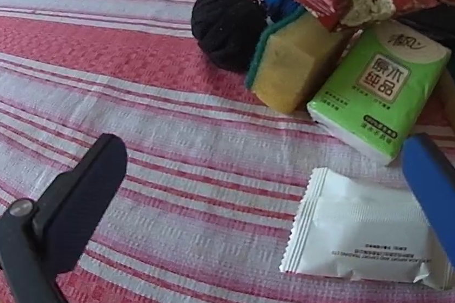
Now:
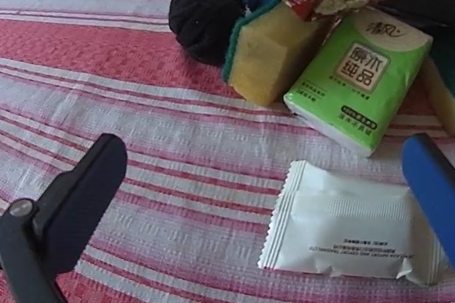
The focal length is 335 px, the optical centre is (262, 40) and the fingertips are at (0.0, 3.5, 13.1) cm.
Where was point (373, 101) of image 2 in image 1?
[394, 111]
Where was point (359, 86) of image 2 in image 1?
[381, 96]
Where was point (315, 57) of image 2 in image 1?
[338, 67]
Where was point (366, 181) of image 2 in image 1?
[386, 188]
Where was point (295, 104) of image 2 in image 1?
[318, 112]
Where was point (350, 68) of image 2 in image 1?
[372, 79]
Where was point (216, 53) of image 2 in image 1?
[240, 60]
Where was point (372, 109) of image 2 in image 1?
[393, 119]
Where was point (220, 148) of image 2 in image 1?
[242, 154]
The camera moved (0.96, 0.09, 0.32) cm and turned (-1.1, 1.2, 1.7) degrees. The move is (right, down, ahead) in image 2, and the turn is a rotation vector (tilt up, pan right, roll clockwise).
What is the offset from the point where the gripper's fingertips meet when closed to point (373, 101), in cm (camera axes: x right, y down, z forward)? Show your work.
Match in image 1: (394, 111)
Lens distortion: too large to triangulate
Depth by eye ≈ 14.8 cm
Right of the camera ≈ 5.2 cm
Down from the camera ≈ 2.9 cm
Offset = (right, down, depth) − fingertips = (5.2, 2.9, 14.8) − (0.0, 3.5, 13.1) = (5.2, -0.6, 1.7) cm
Between the fingers? no
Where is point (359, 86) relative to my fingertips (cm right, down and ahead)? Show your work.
Match in image 1: (381, 96)
Lens distortion: too large to triangulate
Depth by eye ≈ 15.3 cm
Right of the camera ≈ 4.6 cm
Down from the camera ≈ 2.2 cm
Offset = (right, down, depth) − fingertips = (4.6, 2.2, 15.3) − (0.0, 3.5, 13.1) = (4.6, -1.3, 2.2) cm
Between the fingers? no
